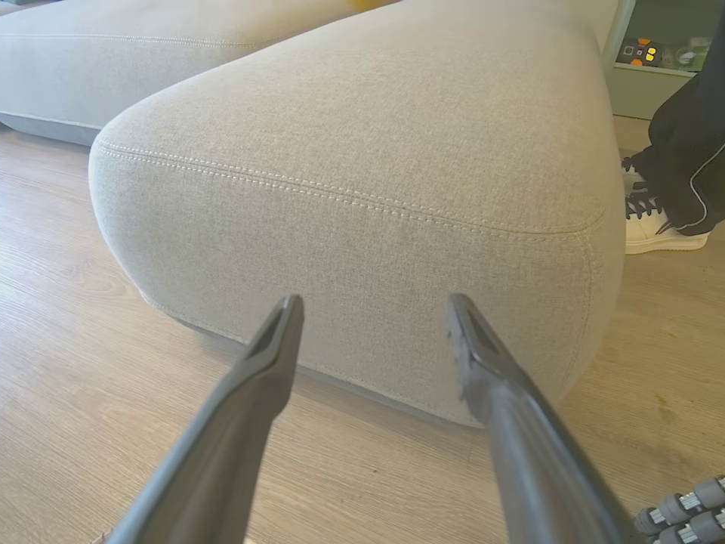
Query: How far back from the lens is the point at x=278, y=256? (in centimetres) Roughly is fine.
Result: 34 cm from the camera.
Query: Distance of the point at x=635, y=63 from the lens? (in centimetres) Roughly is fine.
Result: Roughly 111 cm.
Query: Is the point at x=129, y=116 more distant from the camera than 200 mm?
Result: yes
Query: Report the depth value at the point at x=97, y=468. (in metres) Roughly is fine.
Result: It's roughly 0.49 m from the lens.
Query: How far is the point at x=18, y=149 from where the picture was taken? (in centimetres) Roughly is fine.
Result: Maybe 116 cm.
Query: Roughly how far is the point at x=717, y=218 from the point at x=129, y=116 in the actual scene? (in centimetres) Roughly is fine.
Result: ~96 cm
